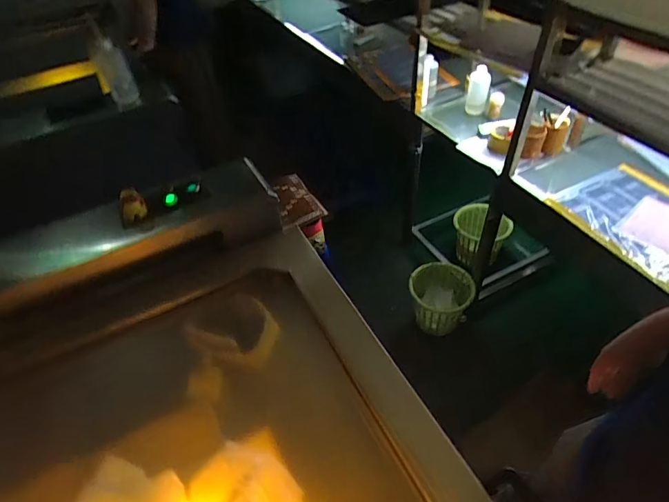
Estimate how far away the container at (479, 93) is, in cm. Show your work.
Opposite edges: (481, 64), (474, 116)
Real size ≈ 19.8 cm
Apparent size = √((481 − 474)² + (116 − 64)²) = 52 px
Focal length ≈ 430 px
Depth = focal length × real size / apparent size = 430 × 19.8 / 52 = 163.7 cm
